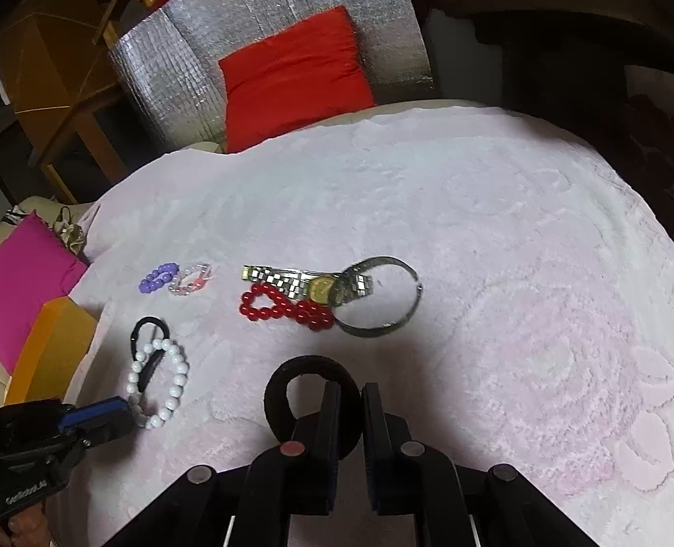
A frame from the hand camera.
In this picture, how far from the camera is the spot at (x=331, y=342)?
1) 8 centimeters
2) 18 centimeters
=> 2) 18 centimeters
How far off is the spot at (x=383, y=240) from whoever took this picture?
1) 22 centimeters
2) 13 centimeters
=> 1) 22 centimeters
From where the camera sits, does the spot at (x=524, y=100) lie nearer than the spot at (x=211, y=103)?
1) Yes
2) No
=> 1) Yes
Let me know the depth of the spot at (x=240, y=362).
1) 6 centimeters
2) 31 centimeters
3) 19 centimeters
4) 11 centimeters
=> 3) 19 centimeters
